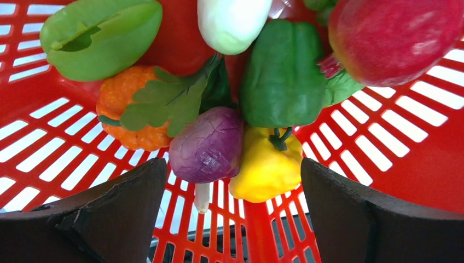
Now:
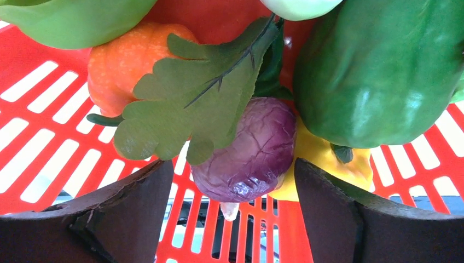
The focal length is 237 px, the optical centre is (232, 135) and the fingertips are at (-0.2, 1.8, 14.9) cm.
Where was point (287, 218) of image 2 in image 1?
[253, 222]
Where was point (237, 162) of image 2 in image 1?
[200, 138]
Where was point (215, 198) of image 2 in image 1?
[188, 171]
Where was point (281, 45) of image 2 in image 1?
[225, 72]
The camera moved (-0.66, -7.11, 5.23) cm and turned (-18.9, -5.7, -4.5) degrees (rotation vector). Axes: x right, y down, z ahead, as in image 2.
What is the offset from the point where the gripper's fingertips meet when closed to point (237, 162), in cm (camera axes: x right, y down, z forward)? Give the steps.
Match in image 1: (200, 138)
Lens distortion: small
With the camera's turn undone = (200, 138) rotated by (18.9, 5.7, 4.5) degrees = (226, 56)
Disparity in y = 56 − 162 = -106 px
Pixels from centre = 56 − 135 = -79 px
Depth = (focal length × move down − pixels from centre × move ahead) ÷ disparity = (237 × (-7.11) − (-79) × 5.23) ÷ (-106) = (-1685.07 − (-413.17)) ÷ (-106) = -1271.9 ÷ (-106) = 12.0 cm
Right of the camera = (x − centre x) × depth ÷ focal length = (237 − 232) × 12.0 ÷ 237 = 0.3 cm
Down from the camera = (y − centre y) × depth ÷ focal length = (162 − 135) × 12.0 ÷ 237 = 1.4 cm
Offset = (right, down, depth) − fingertips = (0.3, 1.4, 12.0) − (-0.2, 1.8, 14.9) = (0.5, -0.4, -2.9) cm
Is that point where the fingertips would close? no
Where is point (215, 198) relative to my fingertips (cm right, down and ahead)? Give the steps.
Match in image 1: (188, 171)
Lens distortion: small
With the camera's turn undone = (188, 171) rotated by (18.9, 5.7, 4.5) degrees = (212, 90)
Disparity in y = 90 − 198 = -108 px
Pixels from centre = 90 − 135 = -45 px
Depth = (focal length × move down − pixels from centre × move ahead) ÷ disparity = (237 × (-7.11) − (-45) × 5.23) ÷ (-108) = (-1685.07 − (-235.35)) ÷ (-108) = -1449.72 ÷ (-108) = 13.4 cm
Right of the camera = (x − centre x) × depth ÷ focal length = (215 − 232) × 13.4 ÷ 237 = -1.0 cm
Down from the camera = (y − centre y) × depth ÷ focal length = (198 − 135) × 13.4 ÷ 237 = 3.6 cm
Offset = (right, down, depth) − fingertips = (-1.0, 3.6, 13.4) − (-0.2, 1.8, 14.9) = (-0.8, 1.8, -1.5) cm
Is that point where the fingertips would close? yes
